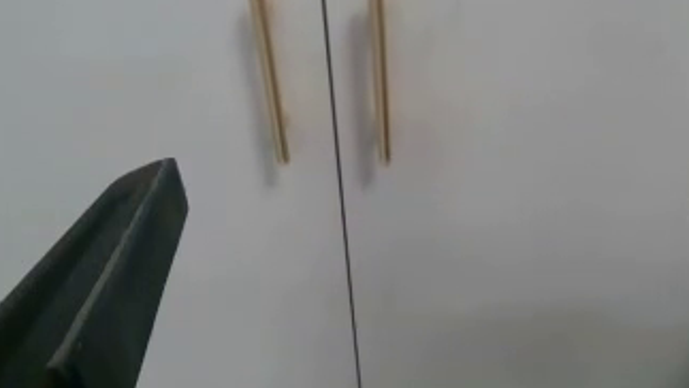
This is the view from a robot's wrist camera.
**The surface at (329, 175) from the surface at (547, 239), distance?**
About 0.209 m.

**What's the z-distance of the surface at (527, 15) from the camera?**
About 0.495 m.

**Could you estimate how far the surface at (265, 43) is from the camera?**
About 0.485 m.

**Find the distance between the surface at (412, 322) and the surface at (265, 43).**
About 0.347 m.

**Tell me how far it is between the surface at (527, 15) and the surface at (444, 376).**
About 0.426 m.

